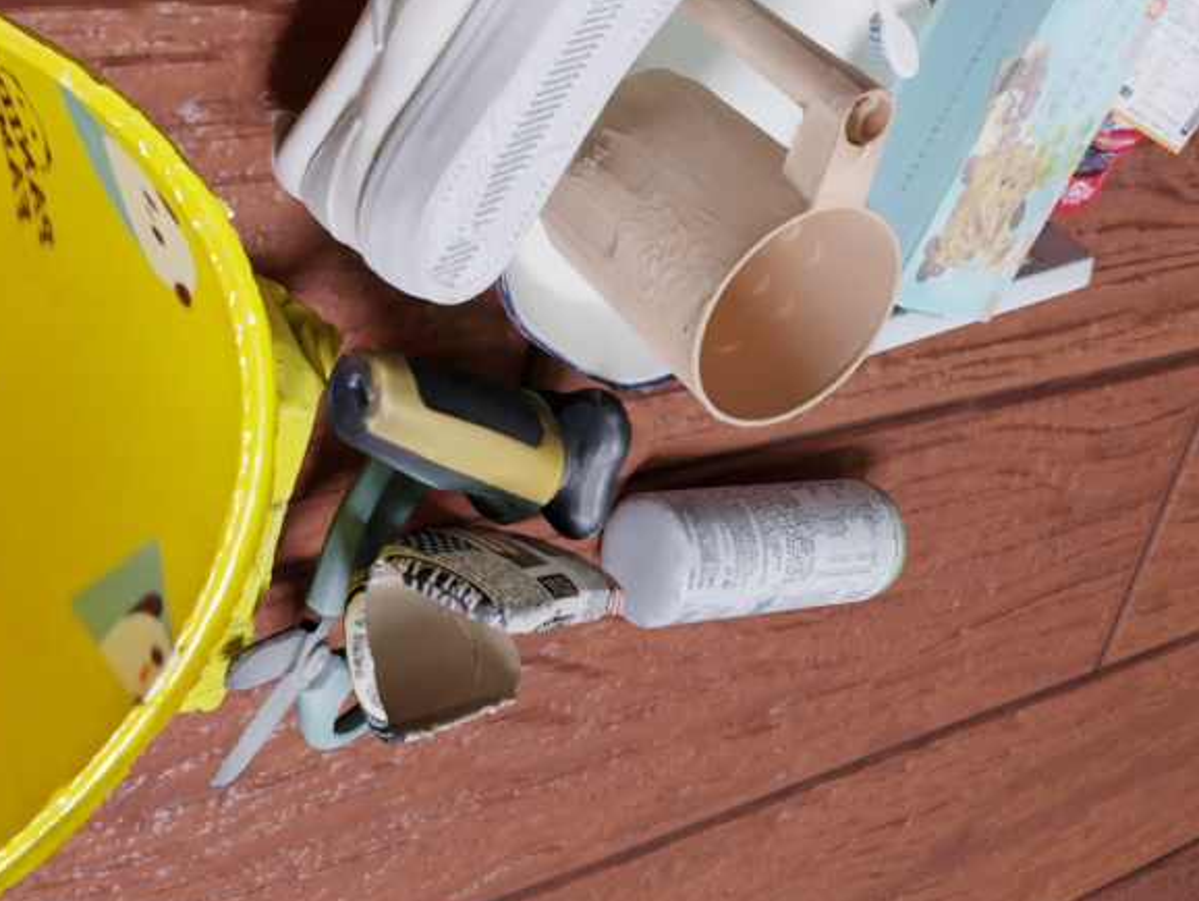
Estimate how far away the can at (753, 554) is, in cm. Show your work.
Opposite edges: (600, 566), (904, 529)
Real size ≈ 13.9 cm
Size in the image = sqrt((904 - 600)^2 + (566 - 529)^2) = 306 px
Focal length ≈ 1900 px
Depth = focal length * real size / size in the image = 1900 * 13.9 / 306 = 86.3 cm
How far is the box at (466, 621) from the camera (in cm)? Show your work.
Opposite edges: (345, 607), (620, 605)
Real size ≈ 10.2 cm
Size in the image = sqrt((620 - 345)^2 + (607 - 605)^2) = 275 px
Depth = focal length * real size / size in the image = 1900 * 10.2 / 275 = 70.5 cm
